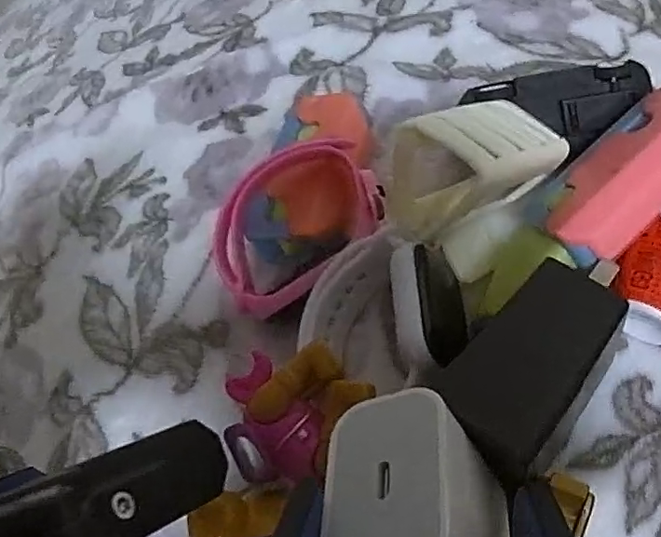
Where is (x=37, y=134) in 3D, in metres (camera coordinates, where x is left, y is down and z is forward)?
(0.210, -0.100, 0.364)

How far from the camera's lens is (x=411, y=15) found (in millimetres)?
278

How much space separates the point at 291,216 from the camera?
201 mm

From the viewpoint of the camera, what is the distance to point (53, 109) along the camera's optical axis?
37.6 centimetres

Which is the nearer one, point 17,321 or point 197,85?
point 17,321

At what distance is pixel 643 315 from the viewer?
0.475 feet

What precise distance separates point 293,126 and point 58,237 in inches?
5.74

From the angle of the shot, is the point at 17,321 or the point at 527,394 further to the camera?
the point at 17,321

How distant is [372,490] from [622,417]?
0.083 m

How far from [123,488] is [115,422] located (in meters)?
0.113

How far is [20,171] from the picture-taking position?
0.341 m

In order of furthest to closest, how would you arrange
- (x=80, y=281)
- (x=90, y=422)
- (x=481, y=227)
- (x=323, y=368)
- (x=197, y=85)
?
(x=197, y=85), (x=80, y=281), (x=90, y=422), (x=481, y=227), (x=323, y=368)

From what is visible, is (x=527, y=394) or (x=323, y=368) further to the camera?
(x=323, y=368)

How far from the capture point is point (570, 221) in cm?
15.1

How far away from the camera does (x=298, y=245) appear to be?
20.0cm

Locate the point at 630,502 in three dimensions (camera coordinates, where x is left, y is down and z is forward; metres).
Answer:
(-0.081, 0.063, 0.131)

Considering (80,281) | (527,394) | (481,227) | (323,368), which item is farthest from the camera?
(80,281)

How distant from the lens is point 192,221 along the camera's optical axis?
24.7 cm

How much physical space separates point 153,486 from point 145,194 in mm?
188

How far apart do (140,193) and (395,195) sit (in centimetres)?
15.6

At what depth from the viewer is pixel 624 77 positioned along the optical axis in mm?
175

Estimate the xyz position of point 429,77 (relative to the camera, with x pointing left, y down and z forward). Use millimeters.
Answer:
(-42, -86, 243)

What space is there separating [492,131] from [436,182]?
24 millimetres
